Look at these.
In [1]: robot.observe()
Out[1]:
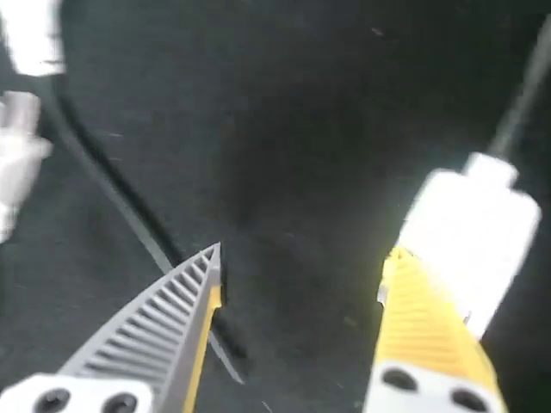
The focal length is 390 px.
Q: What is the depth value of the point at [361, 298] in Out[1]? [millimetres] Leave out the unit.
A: 140
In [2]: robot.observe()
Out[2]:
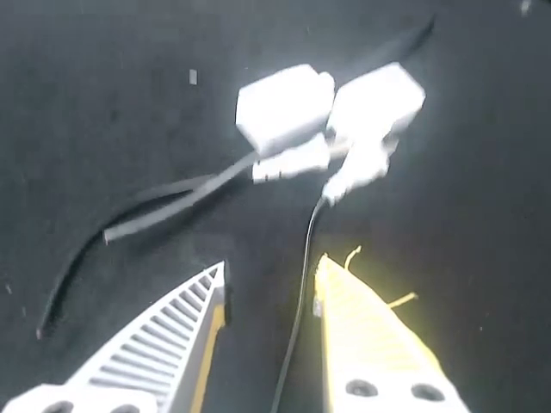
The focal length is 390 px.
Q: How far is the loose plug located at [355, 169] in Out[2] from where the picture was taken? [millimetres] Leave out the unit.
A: 202
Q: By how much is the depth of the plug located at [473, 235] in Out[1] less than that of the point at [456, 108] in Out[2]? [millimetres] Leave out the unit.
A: 138
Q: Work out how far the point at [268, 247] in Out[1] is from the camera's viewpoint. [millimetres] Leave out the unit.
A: 136
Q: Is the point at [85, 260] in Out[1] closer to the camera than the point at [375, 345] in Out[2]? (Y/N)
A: N
